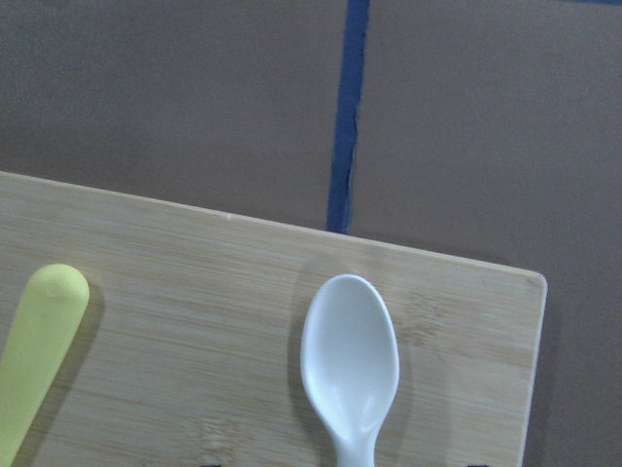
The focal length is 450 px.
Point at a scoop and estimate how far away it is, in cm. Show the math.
Pixel: (348, 350)
Endpoints: (301, 370), (398, 370)
Size in pixels = 398 − 301 = 97 px
Actual size ≈ 3.3 cm
Depth = focal length × actual size / size in pixels = 450 × 3.3 / 97 = 15.3 cm
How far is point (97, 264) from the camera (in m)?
0.167
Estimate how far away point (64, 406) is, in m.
0.162
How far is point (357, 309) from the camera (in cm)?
15.6
